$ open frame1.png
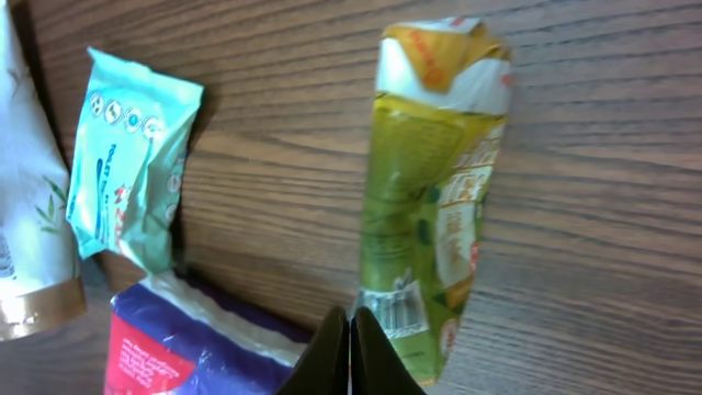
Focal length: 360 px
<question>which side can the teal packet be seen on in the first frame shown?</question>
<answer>left</answer>
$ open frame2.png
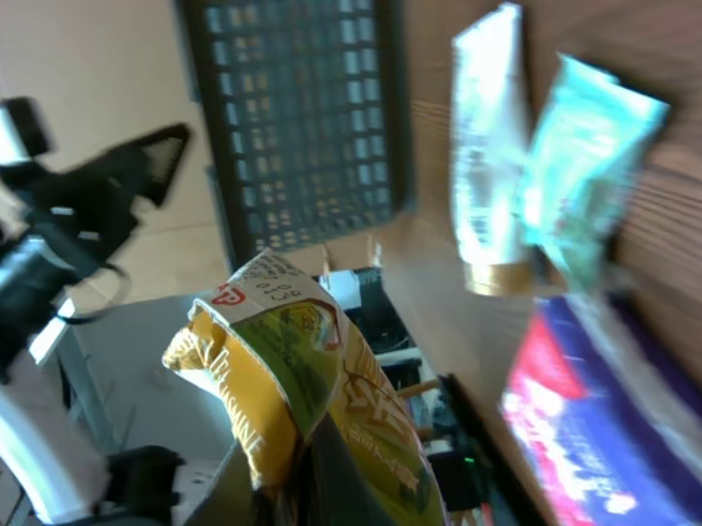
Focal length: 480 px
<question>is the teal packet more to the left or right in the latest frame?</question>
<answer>right</answer>
